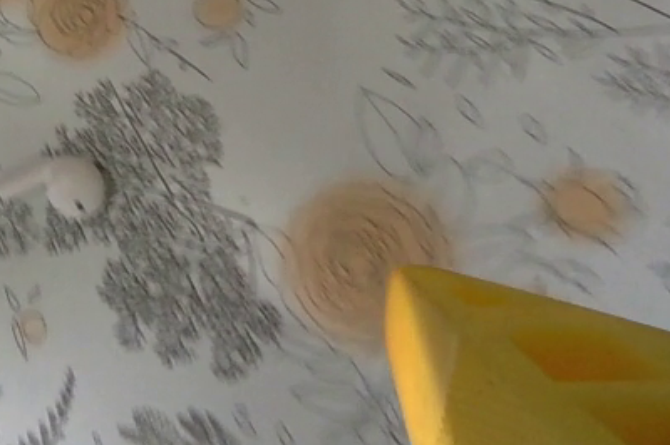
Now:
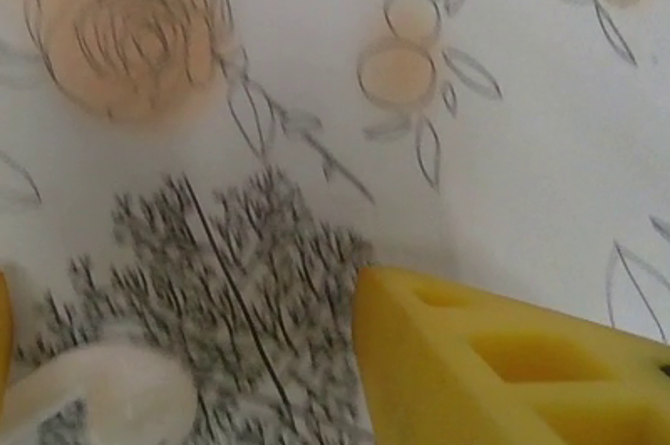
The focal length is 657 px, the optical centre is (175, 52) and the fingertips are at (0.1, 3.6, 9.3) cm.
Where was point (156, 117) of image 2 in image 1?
[92, 52]
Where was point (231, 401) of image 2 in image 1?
[140, 193]
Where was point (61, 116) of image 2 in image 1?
[47, 57]
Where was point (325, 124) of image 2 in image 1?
[179, 42]
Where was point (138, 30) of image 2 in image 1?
[80, 9]
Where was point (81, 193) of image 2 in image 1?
[59, 94]
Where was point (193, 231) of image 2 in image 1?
[114, 106]
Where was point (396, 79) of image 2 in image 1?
[216, 12]
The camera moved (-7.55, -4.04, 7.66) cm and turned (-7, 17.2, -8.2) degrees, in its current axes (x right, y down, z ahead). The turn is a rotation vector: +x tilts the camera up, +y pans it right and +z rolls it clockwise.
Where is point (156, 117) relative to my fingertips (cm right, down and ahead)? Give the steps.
In image 1: (92, 52)
Lens distortion: small
With the camera's turn undone = (92, 52) rotated by (7, -17.2, 8.2) degrees = (-117, -61)
Shift in x = -117 - 156 = -273 px
Pixels from centre = -117 - 175 = -292 px
Depth = (focal length × move right - pixels from centre × move ahead) / shift = (657 × (-7.55) - (-292) × 7.66) / (-273) = (-4960.35 - (-2236.72)) / (-273) = -2723.63 / (-273) = 10.0 cm
Right of the camera = (x - centre x) × depth / focal length = (156 - 175) × 10.0 / 657 = -0.3 cm
Down from the camera = (y - centre y) × depth / focal length = (117 - 52) × 10.0 / 657 = 1.0 cm
Offset = (right, down, depth) - fingertips = (-0.3, 1.0, 10.0) - (0.1, 3.6, 9.3) = (-0.4, -2.6, 0.7) cm
Is that point where the fingertips would close? no
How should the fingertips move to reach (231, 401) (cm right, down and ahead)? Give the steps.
In image 1: (140, 193)
Lens distortion: small
With the camera's turn undone = (140, 193) rotated by (7, -17.2, 8.2) degrees = (-80, 96)
Shift in x = -80 - 231 = -311 px
Pixels from centre = -80 - 175 = -255 px
Depth = (focal length × move right - pixels from centre × move ahead) / shift = (657 × (-7.55) - (-255) × 7.66) / (-311) = (-4960.35 - (-1953.3)) / (-311) = -3007.05 / (-311) = 9.7 cm
Right of the camera = (x - centre x) × depth / focal length = (231 - 175) × 9.7 / 657 = 0.8 cm
Down from the camera = (y - centre y) × depth / focal length = (401 - 52) × 9.7 / 657 = 5.2 cm
Offset = (right, down, depth) - fingertips = (0.8, 5.2, 9.7) - (0.1, 3.6, 9.3) = (0.7, 1.6, 0.4) cm
Is that point where the fingertips would close? maybe
